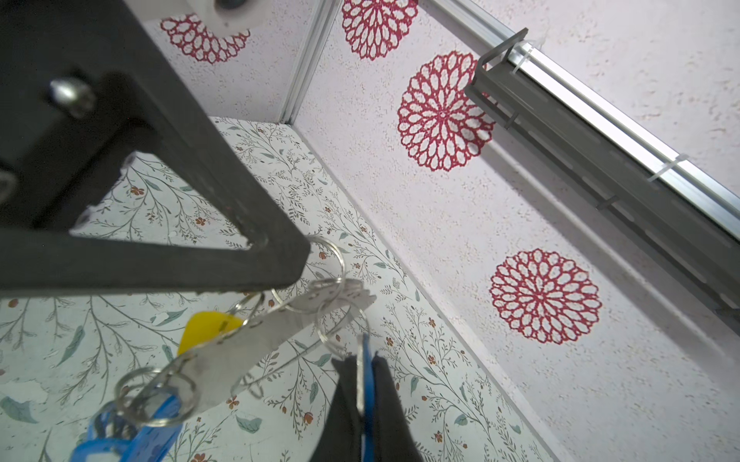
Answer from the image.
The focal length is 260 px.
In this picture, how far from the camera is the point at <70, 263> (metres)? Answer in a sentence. I'd say 0.049m.
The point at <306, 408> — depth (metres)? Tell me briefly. Roughly 0.313m from the viewpoint.
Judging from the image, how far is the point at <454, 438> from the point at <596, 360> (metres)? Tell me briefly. 0.282m or so.
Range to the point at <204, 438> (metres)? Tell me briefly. 0.251m.
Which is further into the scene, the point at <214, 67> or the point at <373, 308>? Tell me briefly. the point at <214, 67>
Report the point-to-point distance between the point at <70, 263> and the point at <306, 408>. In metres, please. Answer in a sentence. That's roughly 0.333m.
